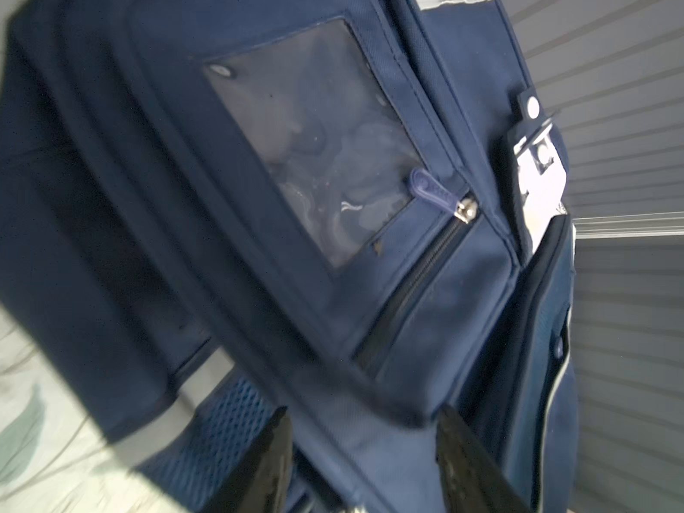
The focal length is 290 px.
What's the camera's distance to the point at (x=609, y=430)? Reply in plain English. It's about 23.0 inches away.
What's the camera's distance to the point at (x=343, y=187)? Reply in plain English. It's about 4.6 inches away.
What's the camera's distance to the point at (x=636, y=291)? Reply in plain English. It's about 24.2 inches away.
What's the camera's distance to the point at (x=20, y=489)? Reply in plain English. It's about 4.8 inches away.
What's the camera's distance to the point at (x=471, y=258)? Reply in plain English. It's about 5.5 inches away.
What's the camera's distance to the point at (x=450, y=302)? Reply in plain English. It's about 5.0 inches away.
